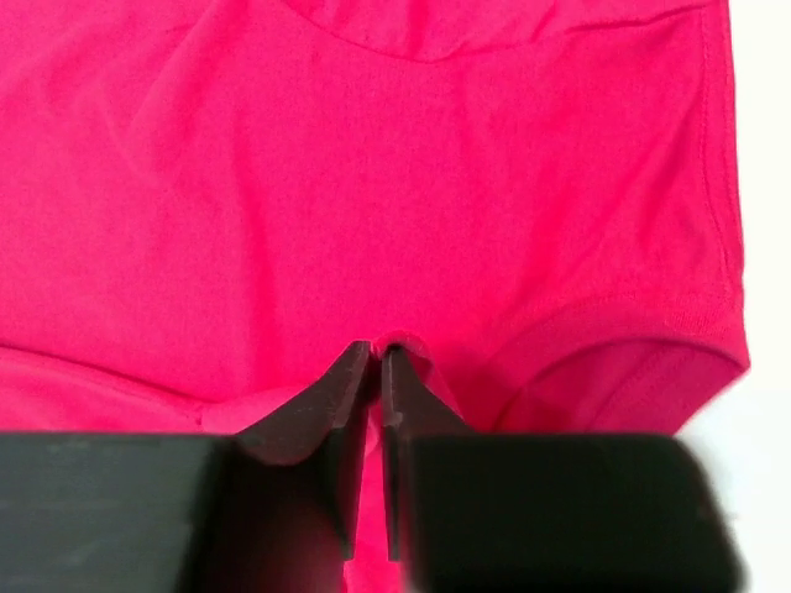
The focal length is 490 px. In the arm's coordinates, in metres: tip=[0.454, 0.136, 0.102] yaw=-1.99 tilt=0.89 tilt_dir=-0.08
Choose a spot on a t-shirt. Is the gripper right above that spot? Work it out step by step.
T-shirt: at (371, 161)
Where the gripper would land: (451, 327)
Gap right in the image ≈ -0.043 m
Gap up in the image ≈ 0.081 m
Image right, in the arm's axes = (cos(yaw), sin(yaw)) = (cos(-1.99), sin(-1.99)) = (-0.407, -0.913)
Image up, in the arm's axes = (-sin(yaw), cos(yaw)) = (0.913, -0.407)
Move = gap right × image right + gap up × image up = -0.043 × (-0.407, -0.913) + 0.081 × (0.913, -0.407) = (0.091, 0.006) m
New position = tip + move = (0.454, 0.136) + (0.091, 0.006) = (0.545, 0.142) m
Distance to move = √(0.091² + 0.006²) = 0.091 m
Lined up (within 0.02 m)? 0.091 ≥ 0.02, so no
